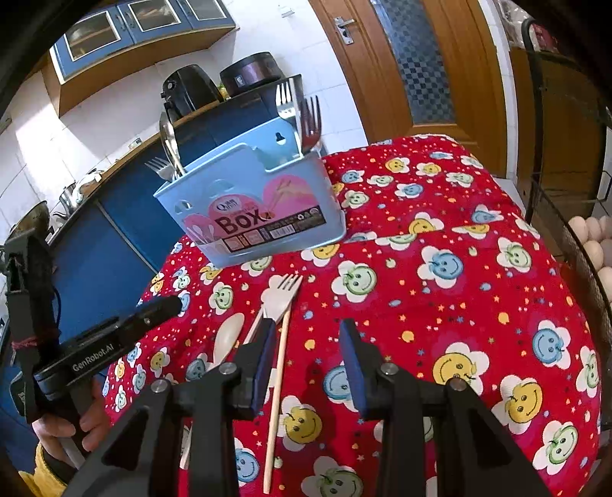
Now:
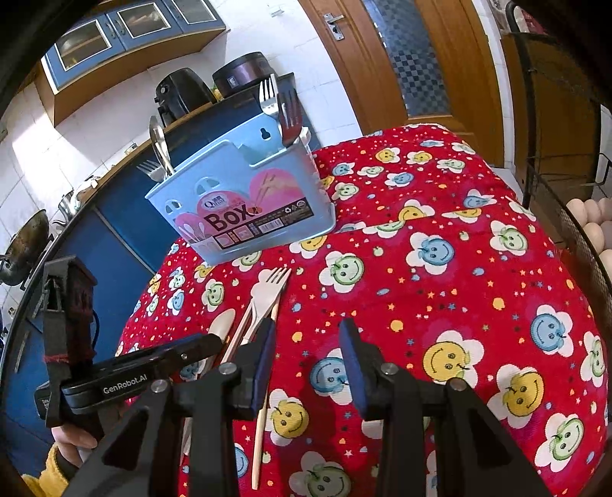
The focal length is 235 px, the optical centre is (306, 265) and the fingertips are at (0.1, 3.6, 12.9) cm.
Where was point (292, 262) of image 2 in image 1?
[303, 269]
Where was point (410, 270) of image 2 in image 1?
[422, 283]
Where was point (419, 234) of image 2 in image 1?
[430, 247]
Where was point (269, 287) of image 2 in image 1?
[280, 293]
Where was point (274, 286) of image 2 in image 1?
[286, 292]
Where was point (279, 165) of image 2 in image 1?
[295, 171]
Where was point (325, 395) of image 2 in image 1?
[339, 402]
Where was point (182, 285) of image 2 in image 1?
[187, 286]
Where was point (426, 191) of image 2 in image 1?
[436, 204]
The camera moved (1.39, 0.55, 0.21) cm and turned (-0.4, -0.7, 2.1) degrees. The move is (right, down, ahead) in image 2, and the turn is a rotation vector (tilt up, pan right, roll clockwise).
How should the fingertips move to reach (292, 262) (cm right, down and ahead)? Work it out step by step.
In image 1: (303, 269)
Lens distortion: small
Corrected for the turn = (303, 269) rotated by (0.4, 0.7, -2.1) degrees = (306, 267)
Shift in x = 306 - 292 = 14 px
Pixels from centre = 306 - 306 = 0 px
Depth = (focal length * move right - pixels from centre * move ahead) / shift = (235 * 1.39 - 0 * 0.21) / 14 = (326.65 - 0) / 14 = 326.65 / 14 = 23.3 cm
Right of the camera = (x - centre x) * depth / focal length = (292 - 306) * 23.3 / 235 = -1.4 cm
Down from the camera = (y - centre y) * depth / focal length = (262 - 265) * 23.3 / 235 = -0.3 cm
Offset = (right, down, depth) - fingertips = (-1.4, -0.3, 23.3) - (0.1, 3.6, 12.9) = (-1.5, -3.9, 10.4) cm
Would the fingertips close on that exact spot? no
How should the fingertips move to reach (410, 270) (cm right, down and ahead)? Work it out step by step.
In image 1: (422, 283)
Lens distortion: too large to triangulate
Estimated depth ≈ 16.4 cm
Right of the camera ≈ 7.8 cm
Down from the camera ≈ 0.4 cm
Offset = (right, down, depth) - fingertips = (7.8, 0.4, 16.4) - (0.1, 3.6, 12.9) = (7.7, -3.2, 3.5) cm
Would the fingertips close on that exact spot? no
